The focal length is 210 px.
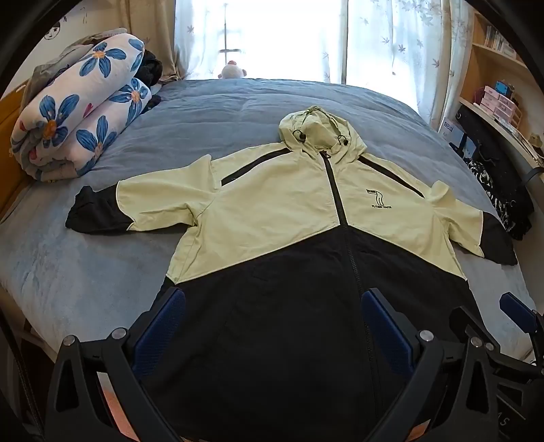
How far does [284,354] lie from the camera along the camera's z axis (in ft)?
0.707

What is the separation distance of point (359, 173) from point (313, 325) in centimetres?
38.3

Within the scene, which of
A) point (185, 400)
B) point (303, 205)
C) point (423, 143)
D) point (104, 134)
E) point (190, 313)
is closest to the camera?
point (185, 400)

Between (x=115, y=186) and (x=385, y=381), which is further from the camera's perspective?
(x=115, y=186)

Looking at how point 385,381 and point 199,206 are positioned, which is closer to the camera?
point 385,381

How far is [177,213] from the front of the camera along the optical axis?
34.0 cm

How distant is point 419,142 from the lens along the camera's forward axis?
62.7cm

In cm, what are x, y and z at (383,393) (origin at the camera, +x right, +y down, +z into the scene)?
(14.0, 20.3, 17.1)

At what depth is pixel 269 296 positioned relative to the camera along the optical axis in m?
0.270

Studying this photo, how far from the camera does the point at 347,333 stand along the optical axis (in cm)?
23.3

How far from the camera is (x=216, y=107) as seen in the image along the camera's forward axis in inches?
27.61

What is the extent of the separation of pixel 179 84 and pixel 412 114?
57.06 inches

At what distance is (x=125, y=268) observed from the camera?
28.8 centimetres

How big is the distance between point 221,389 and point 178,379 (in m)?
0.053

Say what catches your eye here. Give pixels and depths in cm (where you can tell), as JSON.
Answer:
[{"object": "plush toy", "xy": [233, 70], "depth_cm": 107.4}, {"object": "rolled floral quilt", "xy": [78, 119]}, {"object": "blue bed", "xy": [85, 272]}, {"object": "hooded jacket", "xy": [289, 211], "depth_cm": 38.4}]

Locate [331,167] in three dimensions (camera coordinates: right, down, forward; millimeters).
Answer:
(150, -156, 483)

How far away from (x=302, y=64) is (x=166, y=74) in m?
0.920

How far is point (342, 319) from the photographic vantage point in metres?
0.247
